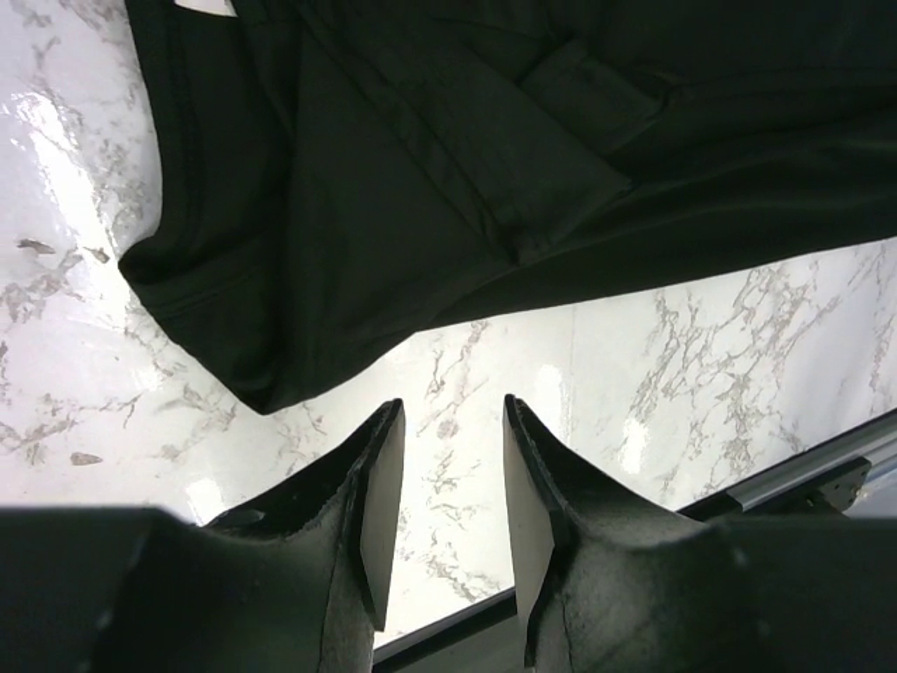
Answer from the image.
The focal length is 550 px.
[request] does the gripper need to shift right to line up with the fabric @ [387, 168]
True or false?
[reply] false
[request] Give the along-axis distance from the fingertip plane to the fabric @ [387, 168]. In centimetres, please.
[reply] 10.5
